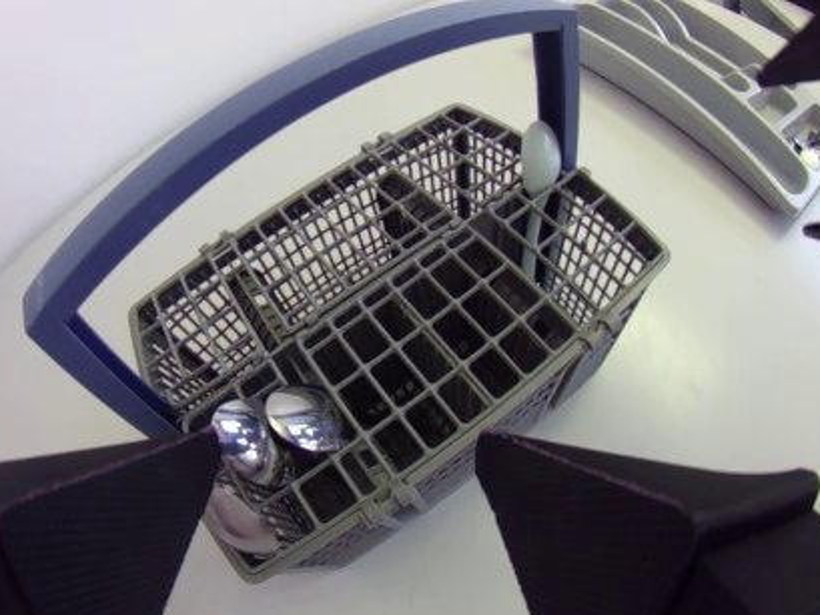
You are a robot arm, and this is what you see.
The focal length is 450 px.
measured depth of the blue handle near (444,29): 10 centimetres
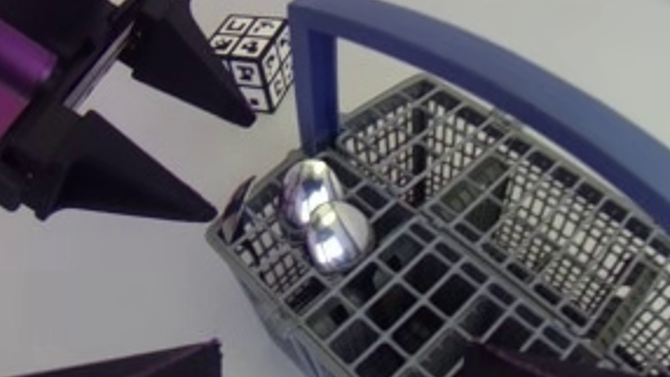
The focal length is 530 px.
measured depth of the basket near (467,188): 24 centimetres
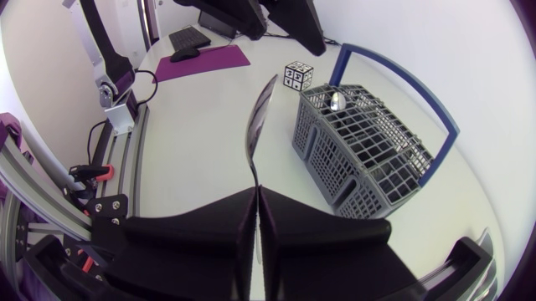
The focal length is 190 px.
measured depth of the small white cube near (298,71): 48 centimetres
